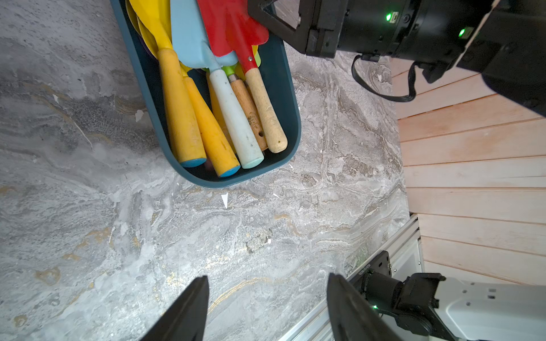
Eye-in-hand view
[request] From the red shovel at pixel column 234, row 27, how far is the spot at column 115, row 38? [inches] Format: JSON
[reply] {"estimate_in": 4.7}
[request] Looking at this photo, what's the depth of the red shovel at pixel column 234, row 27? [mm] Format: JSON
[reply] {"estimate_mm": 198}
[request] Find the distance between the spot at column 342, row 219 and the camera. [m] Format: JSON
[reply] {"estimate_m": 0.386}
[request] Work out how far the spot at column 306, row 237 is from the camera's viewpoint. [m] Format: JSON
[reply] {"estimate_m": 0.330}
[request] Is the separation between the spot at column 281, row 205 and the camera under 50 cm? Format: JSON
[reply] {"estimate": true}
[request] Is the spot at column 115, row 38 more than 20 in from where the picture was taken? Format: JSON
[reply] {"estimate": false}
